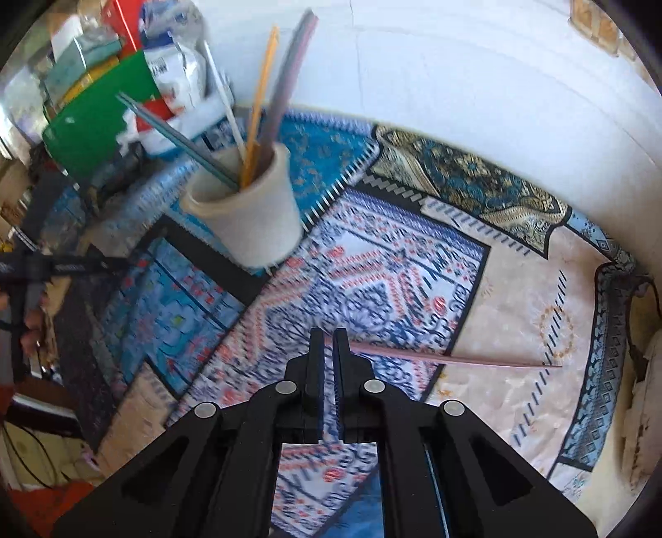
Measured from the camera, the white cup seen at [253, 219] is 0.19 m away.
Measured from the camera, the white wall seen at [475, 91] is 0.17 m away.
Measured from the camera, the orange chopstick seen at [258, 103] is 0.19 m away.
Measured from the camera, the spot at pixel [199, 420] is 0.06 m away.
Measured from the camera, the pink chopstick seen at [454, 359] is 0.18 m away.
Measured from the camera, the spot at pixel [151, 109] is 0.28 m away.
